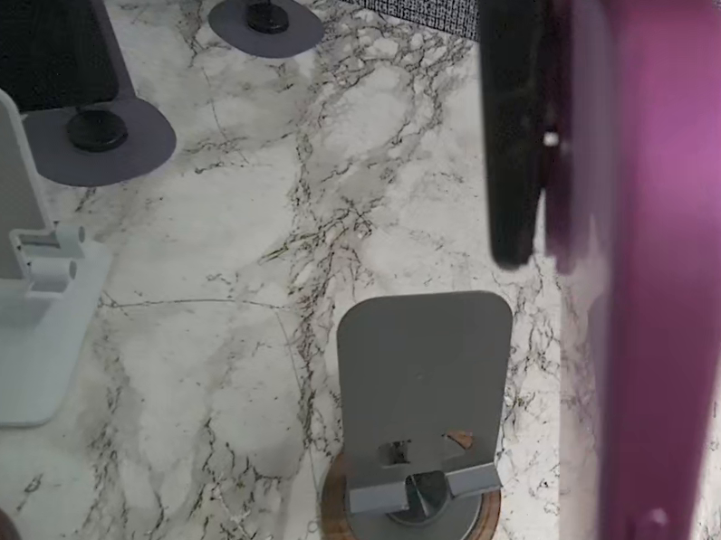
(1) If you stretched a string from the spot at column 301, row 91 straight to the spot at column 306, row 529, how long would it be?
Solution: about 33.2 cm
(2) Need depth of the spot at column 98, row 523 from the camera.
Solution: about 33.8 cm
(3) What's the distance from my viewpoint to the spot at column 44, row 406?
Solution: about 36.9 cm
